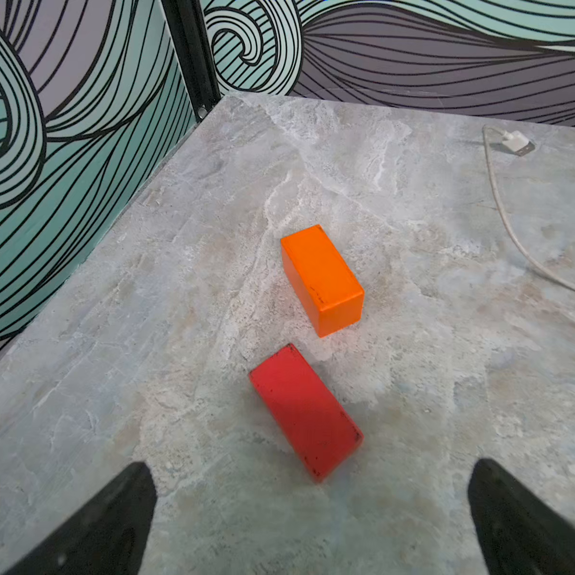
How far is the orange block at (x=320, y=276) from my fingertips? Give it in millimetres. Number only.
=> 111
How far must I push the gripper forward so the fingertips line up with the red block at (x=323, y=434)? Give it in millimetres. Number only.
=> 47
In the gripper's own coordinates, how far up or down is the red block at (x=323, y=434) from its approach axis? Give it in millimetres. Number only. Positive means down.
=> 39
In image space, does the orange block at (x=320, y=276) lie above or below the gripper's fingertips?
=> Above
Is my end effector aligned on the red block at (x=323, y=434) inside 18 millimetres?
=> No
